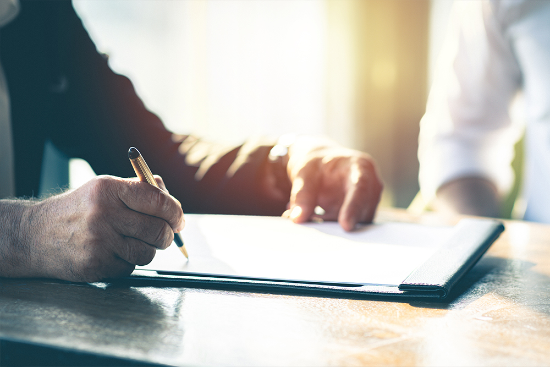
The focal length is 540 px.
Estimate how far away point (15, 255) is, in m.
0.490
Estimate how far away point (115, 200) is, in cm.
47.2
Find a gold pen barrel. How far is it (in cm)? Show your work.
Position in the image: (151, 180)
Endpoints: (131, 147), (187, 257)
Span in the image = √((187 − 131)² + (257 − 147)²) = 123 px
Actual span ≈ 10.6 cm
Depth = focal length × actual span ÷ span in the image = 540 × 10.6 ÷ 123 = 46.5 cm
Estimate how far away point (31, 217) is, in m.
0.506
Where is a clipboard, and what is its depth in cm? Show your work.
Position in the image: (321, 255)
Endpoints: (128, 277), (486, 250)
Span in the image = √((486 − 128)² + (277 − 250)²) = 359 px
Actual span ≈ 34.6 cm
Depth = focal length × actual span ÷ span in the image = 540 × 34.6 ÷ 359 = 52.0 cm
